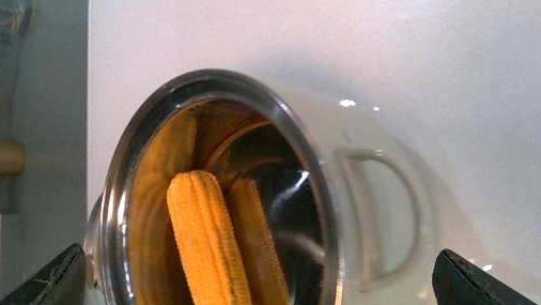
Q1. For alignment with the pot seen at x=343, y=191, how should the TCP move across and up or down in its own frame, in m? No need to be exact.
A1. Right: 0.05 m, down: 0.05 m.

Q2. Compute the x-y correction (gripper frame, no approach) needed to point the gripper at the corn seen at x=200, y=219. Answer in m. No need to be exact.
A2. Left: 0.03 m, down: 0.13 m.

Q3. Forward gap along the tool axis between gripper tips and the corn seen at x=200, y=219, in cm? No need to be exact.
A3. 19 cm.

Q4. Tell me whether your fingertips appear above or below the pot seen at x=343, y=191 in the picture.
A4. Below.

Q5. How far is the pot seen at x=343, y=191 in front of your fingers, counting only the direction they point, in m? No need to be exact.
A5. 0.11 m.

